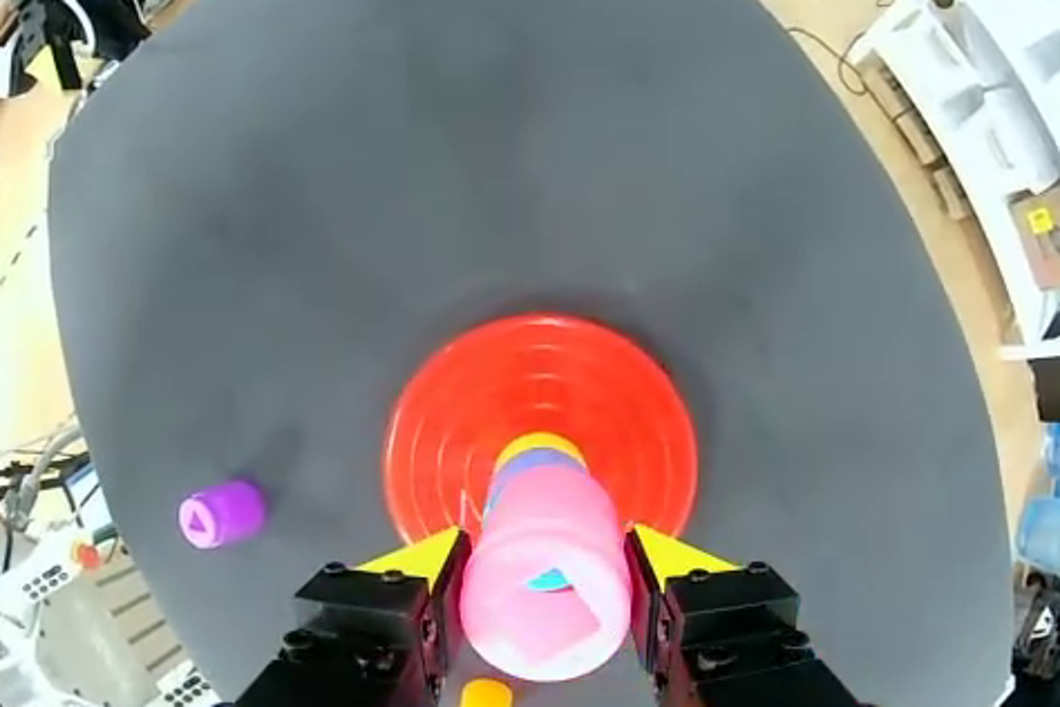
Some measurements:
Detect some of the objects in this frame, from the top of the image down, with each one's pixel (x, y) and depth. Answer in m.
1. cardboard box: [879, 83], 1.044 m
2. cardboard box: [911, 126], 1.028 m
3. cardboard box: [953, 202], 1.016 m
4. red plate: [587, 383], 0.240 m
5. purple plastic cap: [231, 511], 0.217 m

